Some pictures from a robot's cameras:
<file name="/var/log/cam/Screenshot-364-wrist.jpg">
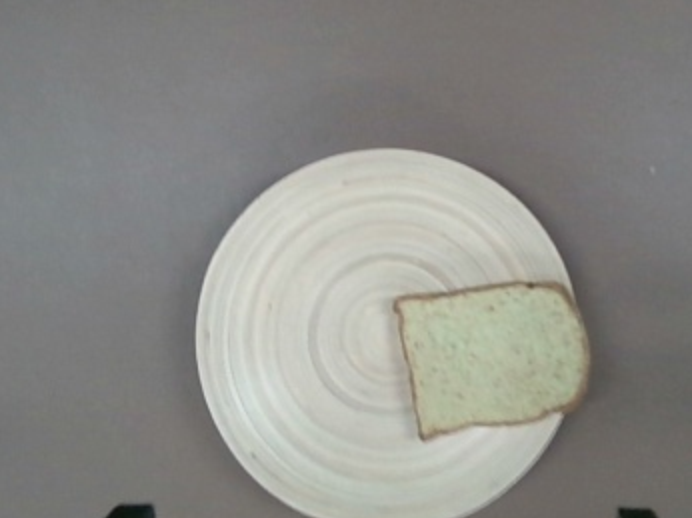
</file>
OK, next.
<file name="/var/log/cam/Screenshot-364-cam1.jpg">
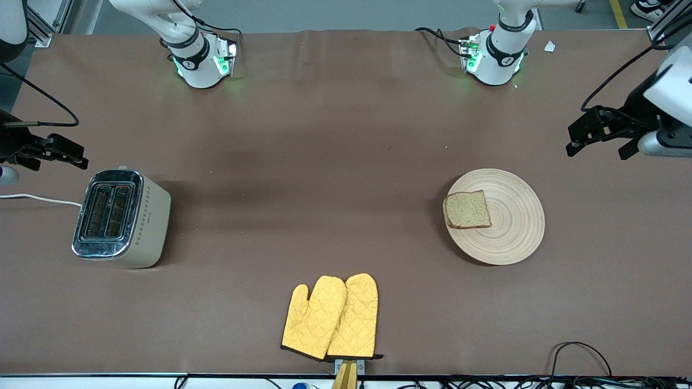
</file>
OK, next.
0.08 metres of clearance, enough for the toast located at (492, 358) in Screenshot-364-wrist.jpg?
No.

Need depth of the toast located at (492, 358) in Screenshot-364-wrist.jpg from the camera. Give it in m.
Estimated at 0.623 metres.

